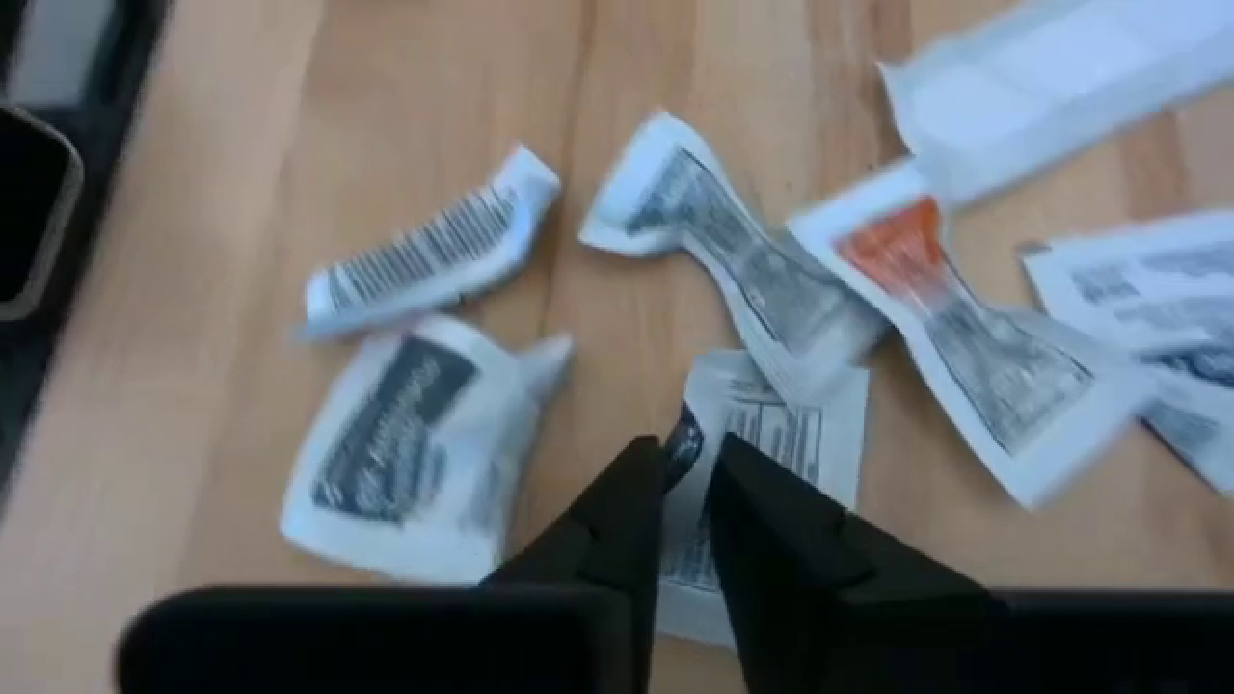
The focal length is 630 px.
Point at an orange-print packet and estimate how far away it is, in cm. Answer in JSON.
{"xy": [1038, 392], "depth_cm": 10.3}
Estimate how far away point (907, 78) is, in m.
0.121
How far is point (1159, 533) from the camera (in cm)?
9.9
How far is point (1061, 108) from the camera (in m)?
0.117
